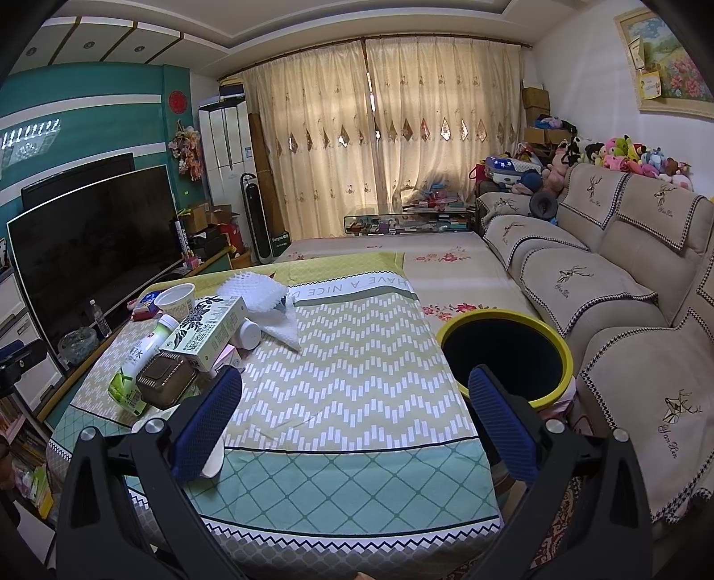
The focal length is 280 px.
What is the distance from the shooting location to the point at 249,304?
1.233 ft

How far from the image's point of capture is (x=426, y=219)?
2496mm

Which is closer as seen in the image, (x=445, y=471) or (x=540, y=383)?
(x=445, y=471)

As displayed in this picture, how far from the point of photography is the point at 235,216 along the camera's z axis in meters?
2.357

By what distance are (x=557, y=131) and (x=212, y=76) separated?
11.714 feet

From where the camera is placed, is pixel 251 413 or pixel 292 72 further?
pixel 292 72

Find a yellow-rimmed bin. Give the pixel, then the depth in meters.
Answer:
[507,357], 0.450 meters

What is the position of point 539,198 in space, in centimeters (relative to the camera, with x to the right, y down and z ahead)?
(140.0, -70.8, 164.4)

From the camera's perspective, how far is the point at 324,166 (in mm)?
2677

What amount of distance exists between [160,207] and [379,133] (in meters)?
2.156

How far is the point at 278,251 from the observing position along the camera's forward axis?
2688 millimetres

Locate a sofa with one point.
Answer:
(603, 285)

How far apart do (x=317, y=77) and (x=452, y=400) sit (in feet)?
10.051

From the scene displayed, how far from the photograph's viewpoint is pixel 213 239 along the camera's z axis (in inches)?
82.07

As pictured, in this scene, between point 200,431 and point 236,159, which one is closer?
point 200,431

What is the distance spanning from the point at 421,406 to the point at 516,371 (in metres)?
0.301

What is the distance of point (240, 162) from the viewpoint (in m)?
2.313

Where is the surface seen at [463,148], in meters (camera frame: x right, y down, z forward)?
(1.098, -1.448, 2.343)

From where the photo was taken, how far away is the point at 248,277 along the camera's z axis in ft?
1.511
